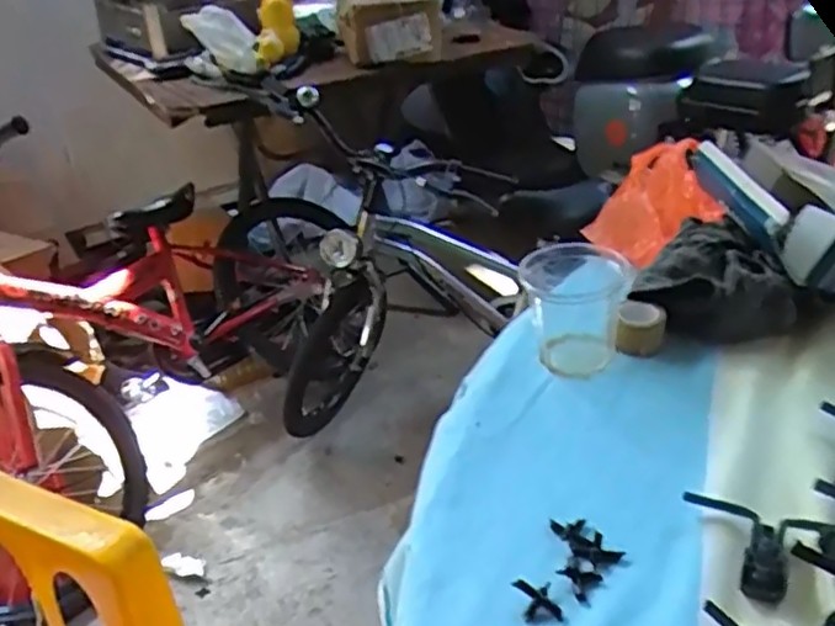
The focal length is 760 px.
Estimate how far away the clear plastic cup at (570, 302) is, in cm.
53.5
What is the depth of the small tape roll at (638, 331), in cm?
54.3
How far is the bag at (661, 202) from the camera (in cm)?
68.3
